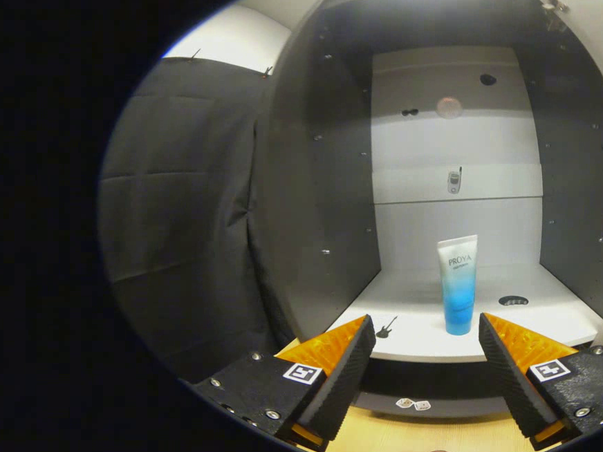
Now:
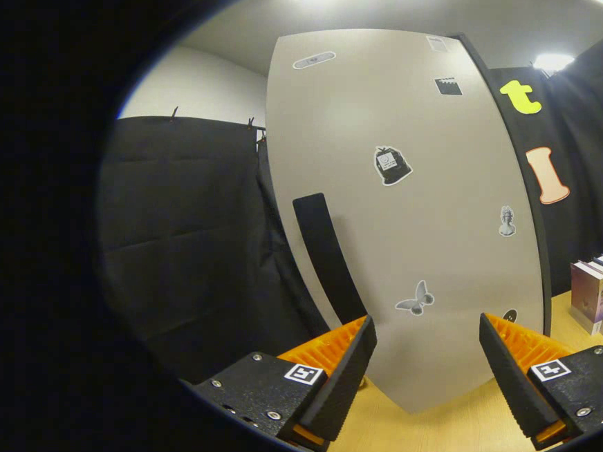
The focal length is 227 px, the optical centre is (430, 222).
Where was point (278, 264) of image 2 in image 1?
[249, 226]
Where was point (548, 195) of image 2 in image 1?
hidden
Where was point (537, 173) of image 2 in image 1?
hidden
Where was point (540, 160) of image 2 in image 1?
hidden
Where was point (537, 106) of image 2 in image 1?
hidden
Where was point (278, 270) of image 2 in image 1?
[247, 236]
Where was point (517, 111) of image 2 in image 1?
hidden
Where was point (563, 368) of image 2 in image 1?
on the gripper
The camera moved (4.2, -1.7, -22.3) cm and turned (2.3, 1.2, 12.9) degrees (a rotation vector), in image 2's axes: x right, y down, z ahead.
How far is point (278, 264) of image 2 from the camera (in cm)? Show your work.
Match in image 1: (249, 226)
Lens distortion: too large to triangulate
Depth by eye ≈ 80.5 cm
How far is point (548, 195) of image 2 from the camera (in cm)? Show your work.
Match in image 1: hidden, so can't triangulate
Depth by eye ≈ 86.6 cm
